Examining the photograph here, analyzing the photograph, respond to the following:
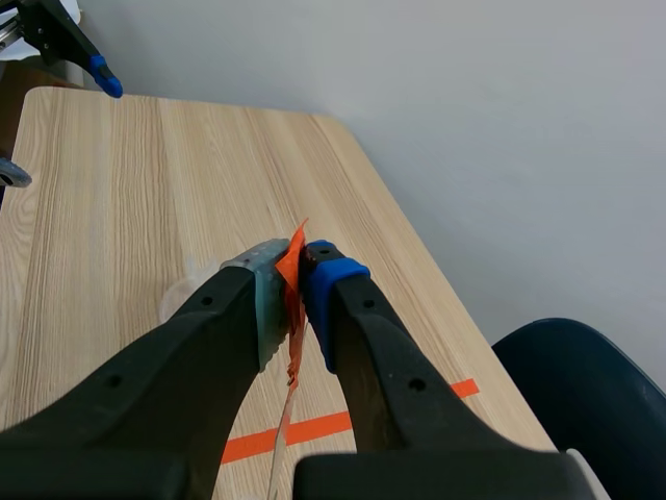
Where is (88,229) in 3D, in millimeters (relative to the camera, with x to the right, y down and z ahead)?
(-319, -23, 515)

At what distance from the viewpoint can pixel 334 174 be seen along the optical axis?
77.5 centimetres

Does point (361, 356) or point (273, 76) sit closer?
point (361, 356)

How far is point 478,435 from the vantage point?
0.185ft

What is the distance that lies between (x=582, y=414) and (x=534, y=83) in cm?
59.8

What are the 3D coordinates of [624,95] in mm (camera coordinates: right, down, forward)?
(538, -287, 756)

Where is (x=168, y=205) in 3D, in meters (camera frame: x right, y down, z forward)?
(-0.247, -0.061, 0.588)

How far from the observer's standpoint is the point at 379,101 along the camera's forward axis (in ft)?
2.91

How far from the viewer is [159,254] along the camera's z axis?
0.52 m

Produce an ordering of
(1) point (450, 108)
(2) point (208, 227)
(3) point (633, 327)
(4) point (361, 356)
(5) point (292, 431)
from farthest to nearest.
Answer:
(3) point (633, 327) > (1) point (450, 108) > (2) point (208, 227) > (5) point (292, 431) > (4) point (361, 356)

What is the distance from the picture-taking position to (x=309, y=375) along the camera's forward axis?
0.47 meters

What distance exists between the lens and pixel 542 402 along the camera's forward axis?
58.7 centimetres

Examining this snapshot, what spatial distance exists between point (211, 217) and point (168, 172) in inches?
4.53

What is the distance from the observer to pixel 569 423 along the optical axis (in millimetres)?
564

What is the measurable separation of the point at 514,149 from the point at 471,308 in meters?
0.51

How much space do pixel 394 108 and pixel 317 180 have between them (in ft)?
0.93

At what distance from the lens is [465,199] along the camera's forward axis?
0.98m

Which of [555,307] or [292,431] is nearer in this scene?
[292,431]

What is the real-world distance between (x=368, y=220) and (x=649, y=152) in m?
0.60

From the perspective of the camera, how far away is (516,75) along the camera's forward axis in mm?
786

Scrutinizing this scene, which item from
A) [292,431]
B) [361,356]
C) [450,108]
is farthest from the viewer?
[450,108]

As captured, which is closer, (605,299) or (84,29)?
(84,29)

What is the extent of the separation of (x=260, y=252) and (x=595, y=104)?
0.89 metres
